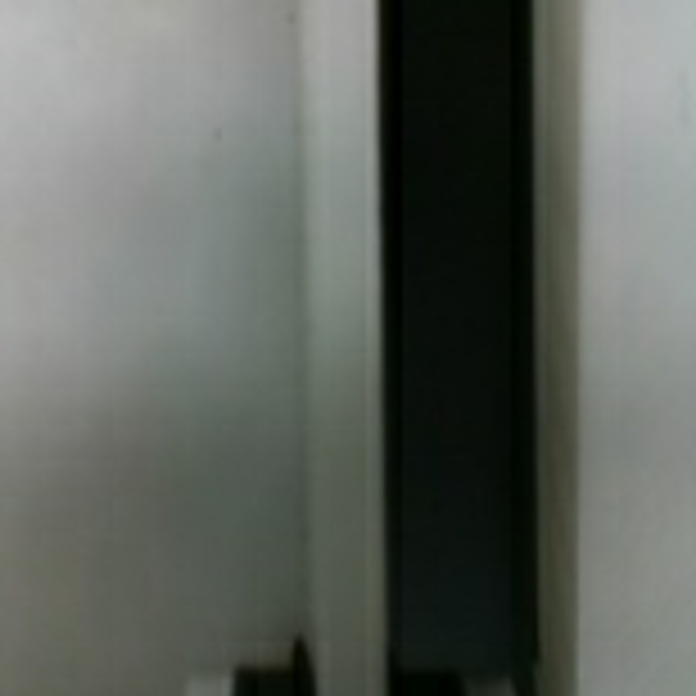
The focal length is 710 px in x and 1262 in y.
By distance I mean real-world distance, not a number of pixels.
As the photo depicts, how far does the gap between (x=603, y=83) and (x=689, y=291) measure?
19 mm

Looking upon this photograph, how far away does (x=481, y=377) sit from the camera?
12.4 centimetres

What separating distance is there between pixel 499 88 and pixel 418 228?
17mm

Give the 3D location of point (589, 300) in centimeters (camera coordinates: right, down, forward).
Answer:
(2.9, -0.3, 8.9)

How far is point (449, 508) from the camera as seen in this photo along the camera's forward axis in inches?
5.16

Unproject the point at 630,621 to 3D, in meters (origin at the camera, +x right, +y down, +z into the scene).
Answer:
(0.039, 0.021, 0.102)

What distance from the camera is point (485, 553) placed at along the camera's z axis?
13.3cm

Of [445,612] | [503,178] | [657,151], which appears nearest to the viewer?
[657,151]

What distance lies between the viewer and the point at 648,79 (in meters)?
0.082

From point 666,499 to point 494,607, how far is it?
0.150 ft

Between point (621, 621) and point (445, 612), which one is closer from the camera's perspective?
point (621, 621)

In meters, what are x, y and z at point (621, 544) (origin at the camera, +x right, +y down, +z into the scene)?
(0.036, 0.015, 0.098)

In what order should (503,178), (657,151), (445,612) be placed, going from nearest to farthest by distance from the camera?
(657,151) < (503,178) < (445,612)

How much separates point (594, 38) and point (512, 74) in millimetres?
29

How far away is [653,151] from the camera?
8.4 cm

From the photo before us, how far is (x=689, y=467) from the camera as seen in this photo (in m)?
0.095

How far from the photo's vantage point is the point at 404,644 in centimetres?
14.0

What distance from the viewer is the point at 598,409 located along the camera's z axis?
9.3cm

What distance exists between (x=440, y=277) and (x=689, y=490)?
0.134 ft

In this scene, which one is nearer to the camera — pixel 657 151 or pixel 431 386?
pixel 657 151

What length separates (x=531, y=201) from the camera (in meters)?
0.115

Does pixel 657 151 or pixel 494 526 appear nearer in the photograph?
pixel 657 151
